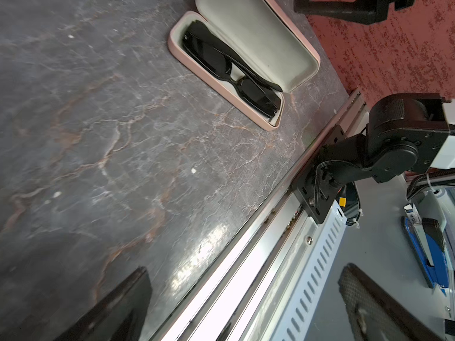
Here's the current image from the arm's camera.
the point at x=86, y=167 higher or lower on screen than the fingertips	Higher.
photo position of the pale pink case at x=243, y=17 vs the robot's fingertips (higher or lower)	Higher.
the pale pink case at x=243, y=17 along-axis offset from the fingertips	24 cm.
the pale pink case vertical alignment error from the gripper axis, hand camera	Up: 13 cm.
